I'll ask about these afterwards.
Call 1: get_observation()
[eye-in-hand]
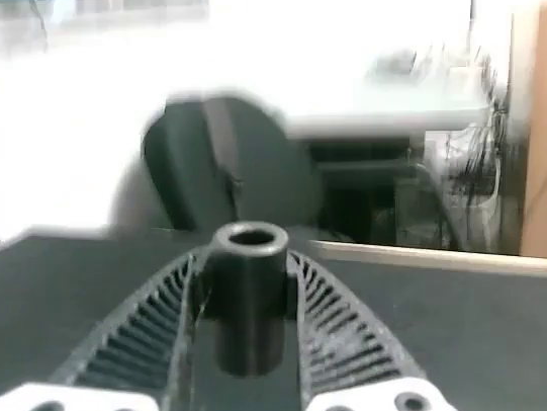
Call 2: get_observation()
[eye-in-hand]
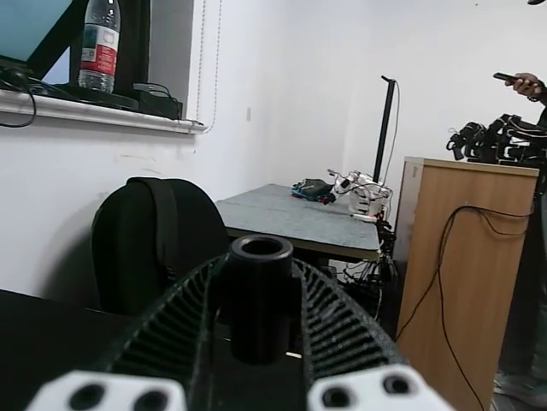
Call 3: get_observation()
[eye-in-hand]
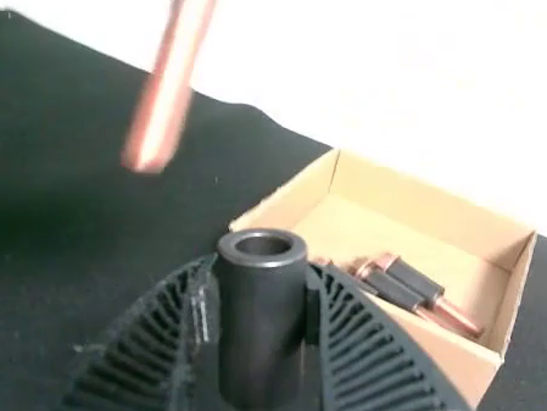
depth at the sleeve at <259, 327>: 12.2 cm
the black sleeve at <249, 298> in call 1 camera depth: 12.0 cm
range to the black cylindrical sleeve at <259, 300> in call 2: 12.0 cm
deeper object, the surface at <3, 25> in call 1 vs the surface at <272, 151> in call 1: The surface at <272, 151> in call 1
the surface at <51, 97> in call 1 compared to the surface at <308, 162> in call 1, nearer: The surface at <51, 97> in call 1
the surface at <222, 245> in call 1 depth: 12.0 cm
